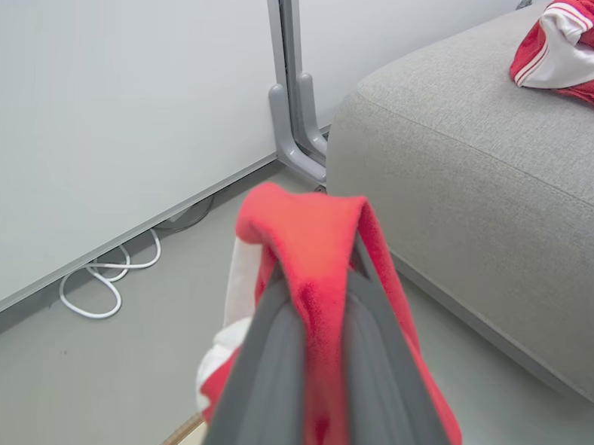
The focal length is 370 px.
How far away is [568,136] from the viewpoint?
360mm

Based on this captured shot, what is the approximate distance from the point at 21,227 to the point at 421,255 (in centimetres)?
61.3

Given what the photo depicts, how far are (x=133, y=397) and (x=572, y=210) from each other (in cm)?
63.6

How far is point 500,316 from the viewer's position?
44.7cm

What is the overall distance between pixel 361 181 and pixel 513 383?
1.233 ft

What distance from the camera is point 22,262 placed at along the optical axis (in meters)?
0.631

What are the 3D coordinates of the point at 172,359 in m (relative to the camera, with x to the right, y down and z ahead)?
(-0.198, 0.220, 0.624)

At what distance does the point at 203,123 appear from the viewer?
0.708m

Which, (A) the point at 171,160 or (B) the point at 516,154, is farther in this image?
(A) the point at 171,160

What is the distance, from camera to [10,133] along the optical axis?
52.4 cm

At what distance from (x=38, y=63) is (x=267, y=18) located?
1.233 feet

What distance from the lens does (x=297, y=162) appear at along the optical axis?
85.7cm

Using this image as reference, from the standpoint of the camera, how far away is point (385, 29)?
2.835 feet

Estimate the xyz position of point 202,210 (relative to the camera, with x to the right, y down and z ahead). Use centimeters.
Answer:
(-21.0, -2.9, 85.6)

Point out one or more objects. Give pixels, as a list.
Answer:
- cloth [310, 240]

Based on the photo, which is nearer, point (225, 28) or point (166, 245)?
point (225, 28)

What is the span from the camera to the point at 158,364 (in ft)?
2.038

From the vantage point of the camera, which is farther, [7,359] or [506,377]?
[7,359]
